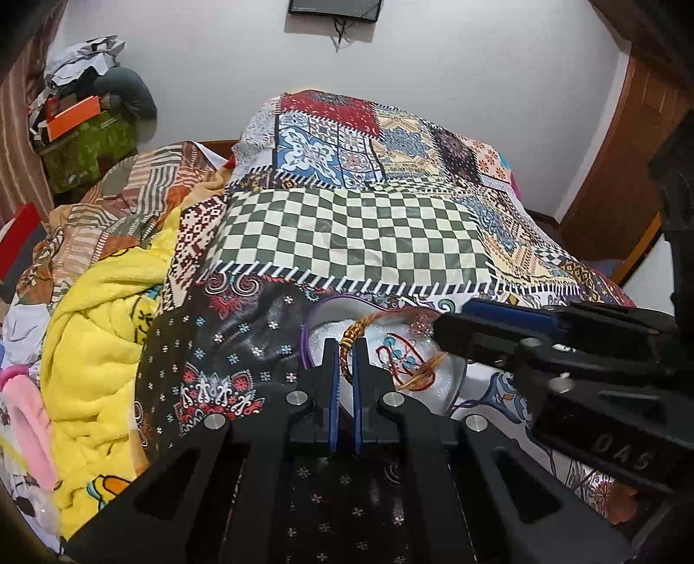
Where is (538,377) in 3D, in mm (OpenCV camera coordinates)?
(58, 30, 62)

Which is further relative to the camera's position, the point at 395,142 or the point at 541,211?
the point at 541,211

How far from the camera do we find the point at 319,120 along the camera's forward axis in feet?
1.58

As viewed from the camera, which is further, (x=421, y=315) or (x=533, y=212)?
(x=533, y=212)

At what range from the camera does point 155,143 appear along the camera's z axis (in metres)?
1.08

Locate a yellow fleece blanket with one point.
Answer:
[103, 329]

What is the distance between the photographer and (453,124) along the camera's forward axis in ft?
4.13

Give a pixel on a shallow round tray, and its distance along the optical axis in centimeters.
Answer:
(438,385), 14.8 centimeters

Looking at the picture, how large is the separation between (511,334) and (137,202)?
0.82 m

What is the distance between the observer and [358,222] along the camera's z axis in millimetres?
250

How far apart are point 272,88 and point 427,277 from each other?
1.31m

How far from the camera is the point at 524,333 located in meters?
0.09

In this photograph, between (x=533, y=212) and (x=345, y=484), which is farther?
(x=533, y=212)

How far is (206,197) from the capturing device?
1.295 feet

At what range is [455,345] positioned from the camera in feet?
0.36

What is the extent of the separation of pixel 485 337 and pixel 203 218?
28.8 cm

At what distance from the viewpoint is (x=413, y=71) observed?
40.05 inches

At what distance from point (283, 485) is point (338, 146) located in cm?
54.2

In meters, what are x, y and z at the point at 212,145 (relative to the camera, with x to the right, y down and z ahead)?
(-0.422, -0.418, 0.677)
